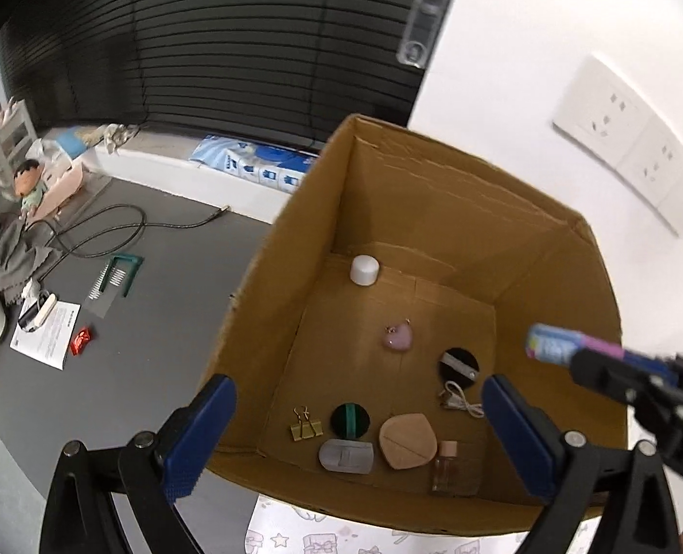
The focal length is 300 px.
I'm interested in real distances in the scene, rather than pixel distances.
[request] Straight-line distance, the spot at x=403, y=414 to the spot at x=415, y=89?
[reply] The spot at x=403, y=414 and the spot at x=415, y=89 sit about 361 mm from each other.
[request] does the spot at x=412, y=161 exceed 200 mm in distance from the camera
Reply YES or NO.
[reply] YES.
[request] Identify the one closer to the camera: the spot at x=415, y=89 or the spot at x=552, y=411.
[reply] In the comparison between the spot at x=415, y=89 and the spot at x=552, y=411, the closer to the camera is the spot at x=552, y=411.
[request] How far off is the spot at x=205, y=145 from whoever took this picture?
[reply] Measured from the camera, the spot at x=205, y=145 is 377 mm away.
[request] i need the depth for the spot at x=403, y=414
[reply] In camera coordinates, the spot at x=403, y=414 has a depth of 317 mm.
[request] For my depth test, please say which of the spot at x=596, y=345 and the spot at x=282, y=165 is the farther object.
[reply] Measured from the camera, the farther of the spot at x=596, y=345 and the spot at x=282, y=165 is the spot at x=282, y=165.
